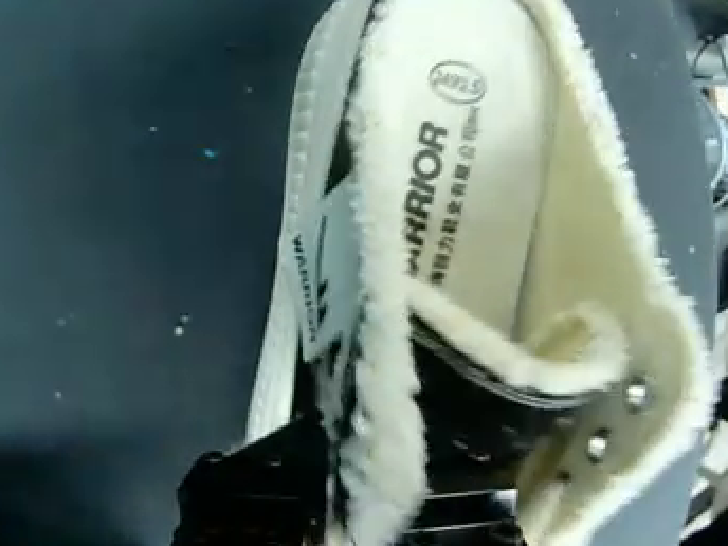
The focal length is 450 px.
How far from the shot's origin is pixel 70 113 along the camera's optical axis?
155mm

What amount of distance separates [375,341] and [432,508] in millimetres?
34

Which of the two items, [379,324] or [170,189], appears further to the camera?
[170,189]

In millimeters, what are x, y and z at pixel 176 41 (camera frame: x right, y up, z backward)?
(-80, 100, -162)

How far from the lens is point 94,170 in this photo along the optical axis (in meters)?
0.161

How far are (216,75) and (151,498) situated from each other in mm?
200

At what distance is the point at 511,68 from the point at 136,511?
0.246 m

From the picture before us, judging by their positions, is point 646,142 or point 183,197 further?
point 646,142

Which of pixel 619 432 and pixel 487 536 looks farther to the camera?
pixel 619 432

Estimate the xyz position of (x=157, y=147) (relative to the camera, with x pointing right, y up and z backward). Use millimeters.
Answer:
(-86, 52, -167)

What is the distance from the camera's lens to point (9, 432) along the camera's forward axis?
0.161 m

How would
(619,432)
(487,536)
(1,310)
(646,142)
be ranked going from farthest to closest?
(646,142) → (1,310) → (619,432) → (487,536)

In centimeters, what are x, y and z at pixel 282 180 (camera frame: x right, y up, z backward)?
(-3.3, 3.8, -18.0)

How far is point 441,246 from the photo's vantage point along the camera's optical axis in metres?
0.117

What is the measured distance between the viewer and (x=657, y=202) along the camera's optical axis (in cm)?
23.1

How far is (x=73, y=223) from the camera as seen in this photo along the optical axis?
0.161 metres

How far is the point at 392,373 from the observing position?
7.5cm

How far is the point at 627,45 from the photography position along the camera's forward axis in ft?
0.710

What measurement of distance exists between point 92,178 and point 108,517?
0.552ft

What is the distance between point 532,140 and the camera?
11.8cm

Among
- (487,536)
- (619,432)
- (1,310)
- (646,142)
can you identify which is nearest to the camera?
(487,536)

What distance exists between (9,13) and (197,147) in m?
0.130
